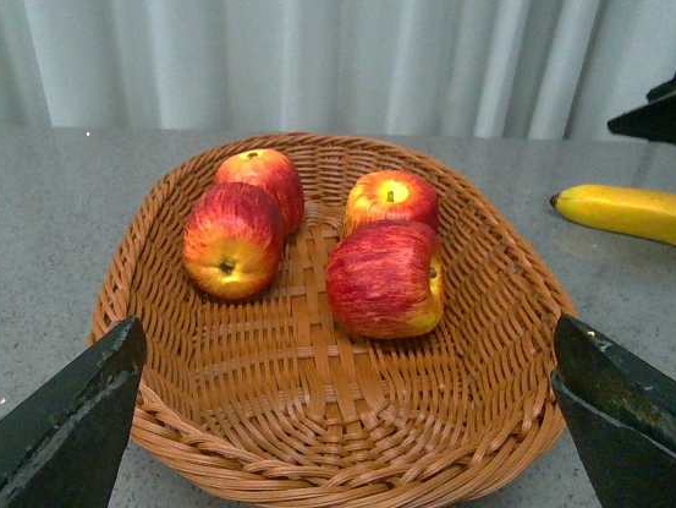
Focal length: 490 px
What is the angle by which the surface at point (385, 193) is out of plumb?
72°
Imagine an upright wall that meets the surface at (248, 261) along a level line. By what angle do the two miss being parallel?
2°
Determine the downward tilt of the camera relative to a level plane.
33°
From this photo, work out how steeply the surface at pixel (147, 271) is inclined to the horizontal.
65°
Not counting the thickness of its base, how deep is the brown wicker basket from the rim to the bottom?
2.2 inches
